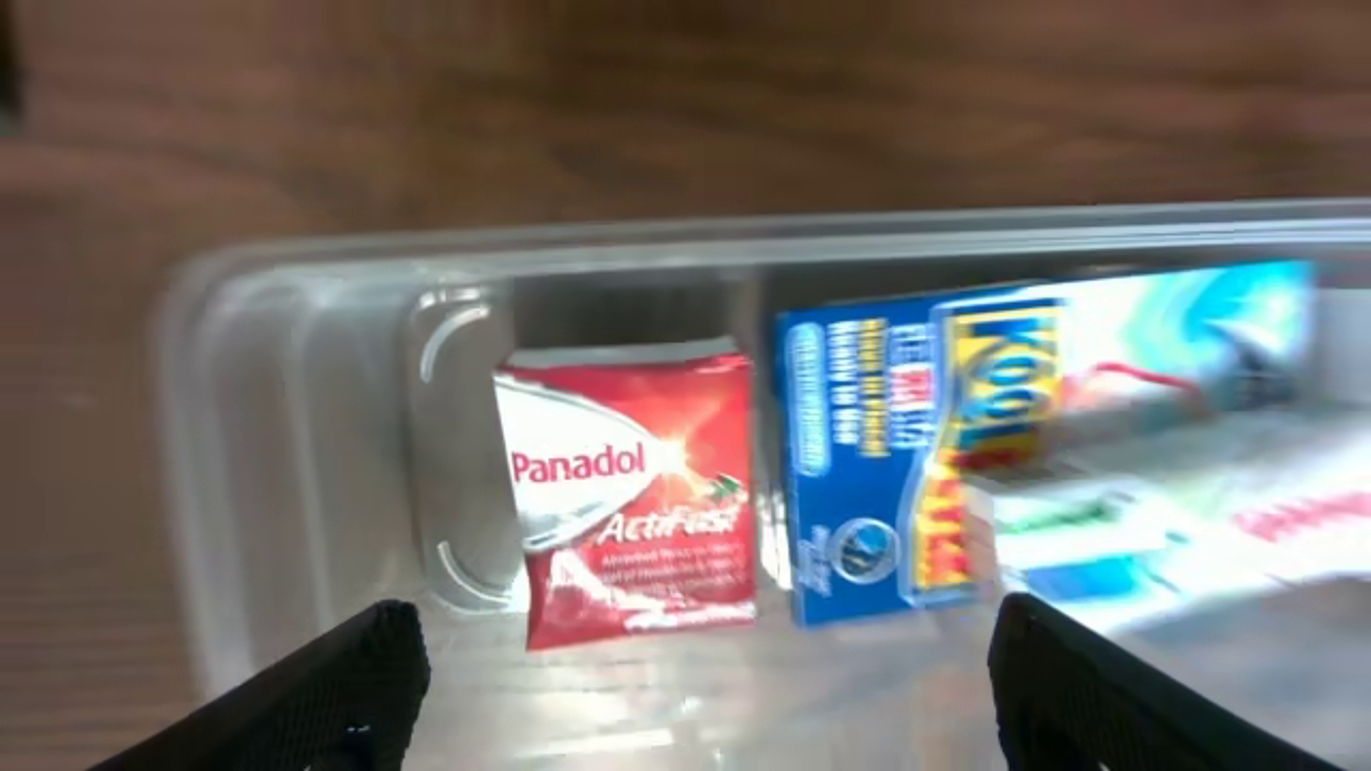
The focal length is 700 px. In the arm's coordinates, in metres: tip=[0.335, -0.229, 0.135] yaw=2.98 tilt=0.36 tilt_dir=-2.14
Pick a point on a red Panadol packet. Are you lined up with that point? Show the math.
Red Panadol packet: at (633, 493)
Going straight down, the gripper lands at: (634, 462)
Offset right in the picture ≈ -0.001 m
Offset up in the picture ≈ -0.009 m
Picture right, in the arm's axes = (cos(yaw), sin(yaw)) = (cos(2.98), sin(2.98)) = (-0.987, 0.161)
Picture up, in the arm's axes = (-sin(yaw), cos(yaw)) = (-0.161, -0.987)
Move = offset right × picture right + offset up × picture up = -0.001 × (-0.987, 0.161) + (-0.009) × (-0.161, -0.987) = (0.002, 0.009) m
New position = tip + move = (0.335, -0.229) + (0.002, 0.009) = (0.337, -0.220) m
Distance to move = √(0.002² + 0.009²) = 0.009 m
Lined up (within 0.02 m)? 0.009 < 0.02, so yes
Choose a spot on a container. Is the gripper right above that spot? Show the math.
Container: at (215, 322)
Going straight down, the gripper lands at: (634, 462)
Offset right in the picture ≈ -0.128 m
Offset up in the picture ≈ 0.038 m
Picture right, in the arm's axes = (cos(yaw), sin(yaw)) = (cos(2.98), sin(2.98)) = (-0.987, 0.161)
Picture up, in the arm's axes = (-sin(yaw), cos(yaw)) = (-0.161, -0.987)
Move = offset right × picture right + offset up × picture up = -0.128 × (-0.987, 0.161) + 0.038 × (-0.161, -0.987) = (0.120, -0.058) m
New position = tip + move = (0.335, -0.229) + (0.120, -0.058) = (0.455, -0.287) m
Distance to move = √(0.120² + (-0.058)²) = 0.133 m
Lined up (within 0.02 m)? 0.133 ≥ 0.02, so no
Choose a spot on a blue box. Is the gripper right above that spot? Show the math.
Blue box: at (879, 463)
Going straight down, the gripper lands at: (634, 462)
Offset right in the picture ≈ 0.074 m
Offset up in the picture ≈ -0.003 m
Picture right, in the arm's axes = (cos(yaw), sin(yaw)) = (cos(2.98), sin(2.98)) = (-0.987, 0.161)
Picture up, in the arm's axes = (-sin(yaw), cos(yaw)) = (-0.161, -0.987)
Move = offset right × picture right + offset up × picture up = 0.074 × (-0.987, 0.161) + (-0.003) × (-0.161, -0.987) = (-0.073, 0.015) m
New position = tip + move = (0.335, -0.229) + (-0.073, 0.015) = (0.262, -0.214) m
Distance to move = √((-0.073)² + 0.015²) = 0.075 m
Lined up (within 0.02 m)? 0.075 ≥ 0.02, so no
